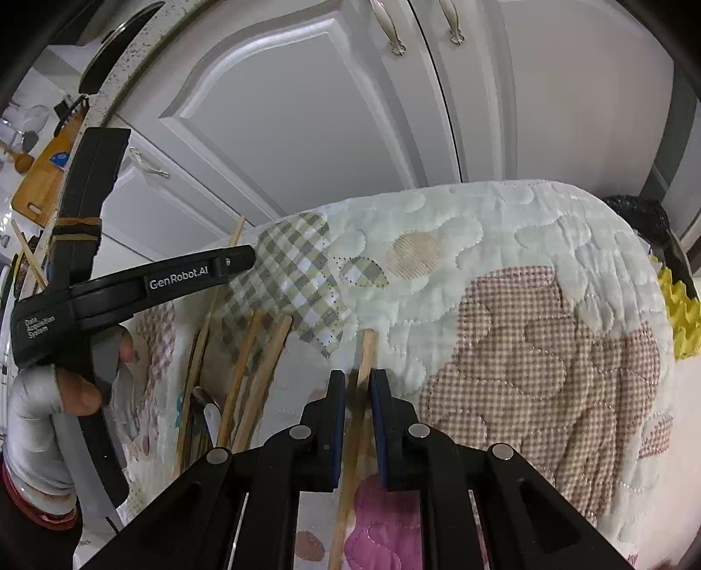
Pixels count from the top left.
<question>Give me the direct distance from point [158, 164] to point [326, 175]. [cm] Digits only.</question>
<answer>32.0</answer>
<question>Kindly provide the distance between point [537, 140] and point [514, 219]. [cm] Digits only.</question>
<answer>33.7</answer>
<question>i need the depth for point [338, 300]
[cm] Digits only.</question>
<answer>14.6</answer>
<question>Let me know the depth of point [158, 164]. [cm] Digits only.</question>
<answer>34.3</answer>
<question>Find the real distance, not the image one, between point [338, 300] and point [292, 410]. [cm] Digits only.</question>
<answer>6.5</answer>
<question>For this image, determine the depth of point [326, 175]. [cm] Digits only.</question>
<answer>41.7</answer>
